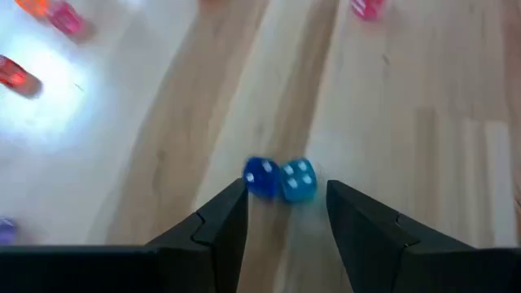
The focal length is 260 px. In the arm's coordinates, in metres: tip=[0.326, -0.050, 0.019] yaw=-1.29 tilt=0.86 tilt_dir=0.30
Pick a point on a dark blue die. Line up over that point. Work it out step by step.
Dark blue die: at (254, 181)
Where the gripper would land: (286, 194)
Gap right in the image: about -0.012 m
Gap up in the image: about 0.004 m
Image right, in the arm's axes = (cos(yaw), sin(yaw)) = (cos(-1.29), sin(-1.29)) = (0.277, -0.961)
Image up, in the arm's axes = (-sin(yaw), cos(yaw)) = (0.961, 0.277)
Move = gap right * image right + gap up * image up = -0.012 * (0.277, -0.961) + 0.004 * (0.961, 0.277) = (0.001, 0.013) m
New position = tip + move = (0.326, -0.050) + (0.001, 0.013) = (0.327, -0.037) m
Length of the move = sqrt(0.001^2 + 0.013^2) = 0.013 m
Lined up before moving (within 0.02 m)? 0.013 < 0.02, so yes
